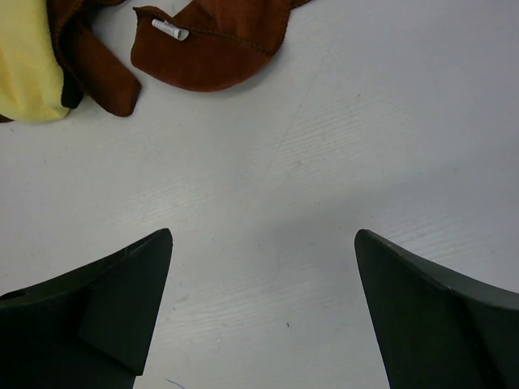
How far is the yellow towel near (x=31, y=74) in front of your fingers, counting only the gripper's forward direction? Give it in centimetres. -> roughly 19.4 cm
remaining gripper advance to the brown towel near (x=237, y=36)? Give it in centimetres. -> roughly 18.3 cm
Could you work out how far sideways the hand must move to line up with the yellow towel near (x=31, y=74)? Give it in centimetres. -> left 21.7 cm
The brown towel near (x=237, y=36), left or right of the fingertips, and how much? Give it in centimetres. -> left 2.2 cm
